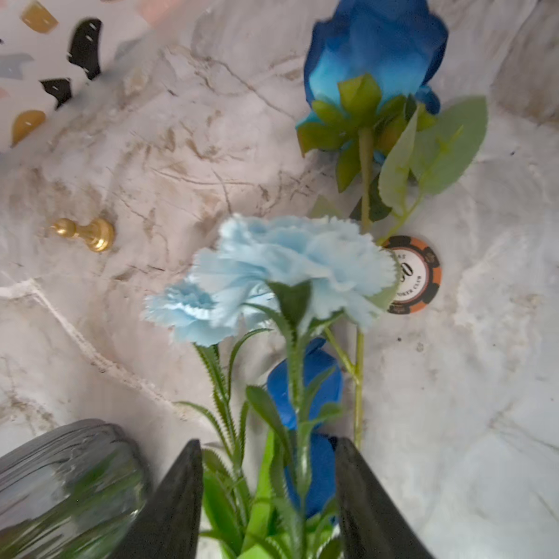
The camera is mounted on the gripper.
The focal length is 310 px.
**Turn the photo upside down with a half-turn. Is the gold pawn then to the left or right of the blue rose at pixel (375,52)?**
Right.

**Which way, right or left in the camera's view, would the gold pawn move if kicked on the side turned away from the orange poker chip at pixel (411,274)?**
Right.

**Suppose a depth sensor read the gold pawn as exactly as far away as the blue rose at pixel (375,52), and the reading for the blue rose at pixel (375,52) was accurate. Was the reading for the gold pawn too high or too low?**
Too low.

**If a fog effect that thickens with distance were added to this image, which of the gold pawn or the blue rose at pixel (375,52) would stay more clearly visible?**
The blue rose.

